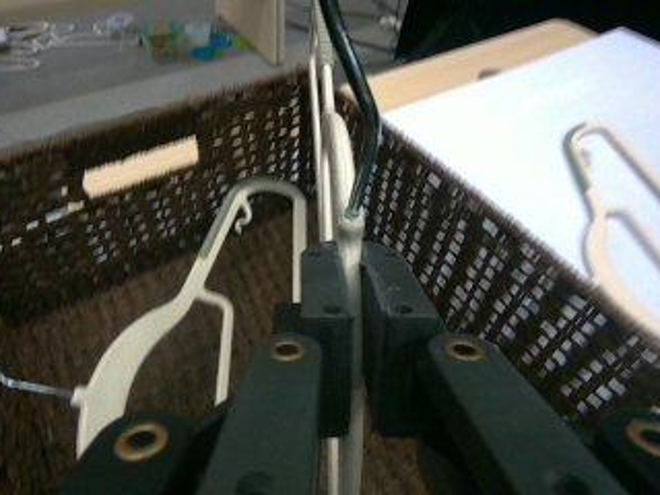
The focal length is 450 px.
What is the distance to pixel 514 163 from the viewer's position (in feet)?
1.517

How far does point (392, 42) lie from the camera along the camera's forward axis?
5.913 ft

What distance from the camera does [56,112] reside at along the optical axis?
1.665m

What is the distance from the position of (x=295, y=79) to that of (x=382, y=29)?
1877mm

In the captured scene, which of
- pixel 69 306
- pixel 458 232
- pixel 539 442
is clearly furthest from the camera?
pixel 69 306

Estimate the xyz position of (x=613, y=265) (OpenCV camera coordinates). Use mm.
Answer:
(235, 15, 379)

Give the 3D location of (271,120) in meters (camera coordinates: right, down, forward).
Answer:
(-0.045, -0.096, 0.336)

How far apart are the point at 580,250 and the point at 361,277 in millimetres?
354

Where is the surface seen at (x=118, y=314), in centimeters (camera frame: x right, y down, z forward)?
(-15.4, 4.9, 31.8)

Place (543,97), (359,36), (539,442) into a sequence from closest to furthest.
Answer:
(539,442) → (543,97) → (359,36)

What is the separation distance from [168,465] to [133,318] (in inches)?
11.53

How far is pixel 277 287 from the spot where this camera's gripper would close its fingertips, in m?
0.239

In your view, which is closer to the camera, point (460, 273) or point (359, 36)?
point (460, 273)

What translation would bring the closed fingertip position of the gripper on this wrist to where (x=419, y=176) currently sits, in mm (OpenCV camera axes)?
(49, -50, 159)

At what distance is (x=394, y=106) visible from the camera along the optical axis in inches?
22.04

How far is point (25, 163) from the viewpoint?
24.3 centimetres

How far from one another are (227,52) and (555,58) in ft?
5.639

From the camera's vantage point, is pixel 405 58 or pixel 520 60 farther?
pixel 405 58

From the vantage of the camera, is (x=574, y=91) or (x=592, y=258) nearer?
(x=592, y=258)

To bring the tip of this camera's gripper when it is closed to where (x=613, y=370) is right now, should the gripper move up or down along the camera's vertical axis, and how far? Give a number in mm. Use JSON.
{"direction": "down", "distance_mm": 50}

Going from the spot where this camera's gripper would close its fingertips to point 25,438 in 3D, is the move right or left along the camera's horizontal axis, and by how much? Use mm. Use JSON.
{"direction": "left", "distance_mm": 171}

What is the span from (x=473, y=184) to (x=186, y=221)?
27.1cm

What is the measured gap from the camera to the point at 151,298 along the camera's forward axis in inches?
12.96

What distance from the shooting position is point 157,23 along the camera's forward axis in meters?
2.004

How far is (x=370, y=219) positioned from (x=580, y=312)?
0.160 m

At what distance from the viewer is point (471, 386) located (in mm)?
63

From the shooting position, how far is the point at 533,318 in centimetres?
24.3
